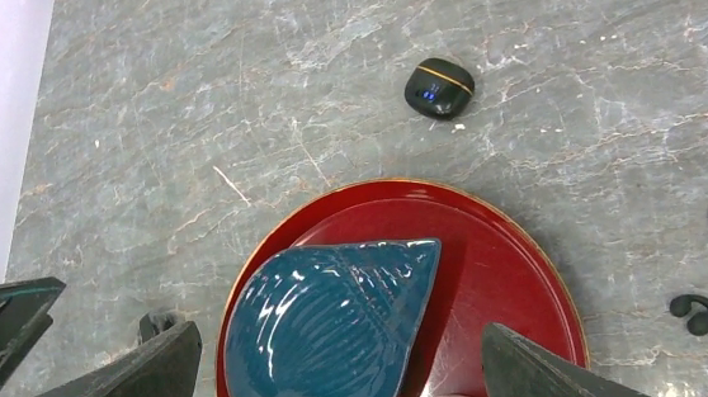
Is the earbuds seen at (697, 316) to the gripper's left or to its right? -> right
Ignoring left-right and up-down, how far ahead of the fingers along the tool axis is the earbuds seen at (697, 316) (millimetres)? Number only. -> 88
